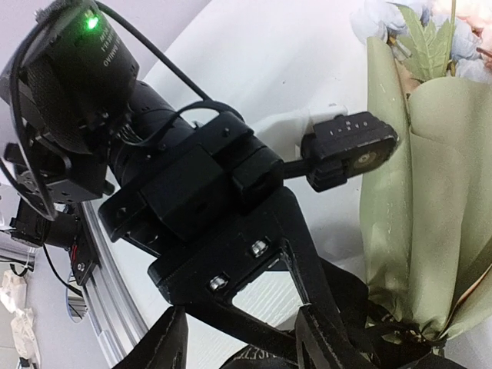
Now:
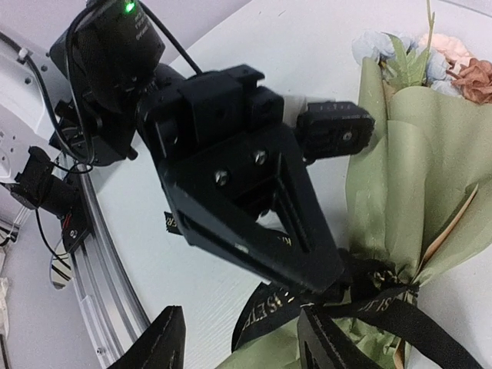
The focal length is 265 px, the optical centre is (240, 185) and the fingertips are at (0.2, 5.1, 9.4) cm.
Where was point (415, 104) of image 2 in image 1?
[443, 104]
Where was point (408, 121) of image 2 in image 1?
[436, 129]
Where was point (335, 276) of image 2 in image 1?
out of view
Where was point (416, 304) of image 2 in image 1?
[443, 354]
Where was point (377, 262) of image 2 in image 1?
[397, 324]
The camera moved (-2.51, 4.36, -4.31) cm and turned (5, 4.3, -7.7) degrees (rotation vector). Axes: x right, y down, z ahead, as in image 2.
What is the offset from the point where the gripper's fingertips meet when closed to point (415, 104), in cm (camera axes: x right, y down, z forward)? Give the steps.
Same point in image 1: (443, 104)
Lens distortion: too large to triangulate
Depth by eye ≈ 17.5 cm
Right of the camera ≈ 14.1 cm
Down from the camera ≈ -6.4 cm
From the fingertips = (right, down, depth) − fingertips = (14.1, -6.4, 17.5) − (0.2, 5.1, 9.4) = (13.9, -11.5, 8.1) cm
Is that point where the fingertips would close? no
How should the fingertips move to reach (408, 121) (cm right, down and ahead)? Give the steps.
Same point in image 1: (436, 129)
Lens distortion: too large to triangulate
Depth by eye ≈ 17.8 cm
Right of the camera ≈ 13.4 cm
Down from the camera ≈ -5.1 cm
From the fingertips = (right, down, depth) − fingertips = (13.4, -5.1, 17.8) − (0.2, 5.1, 9.4) = (13.2, -10.2, 8.4) cm
Is that point where the fingertips would close? no
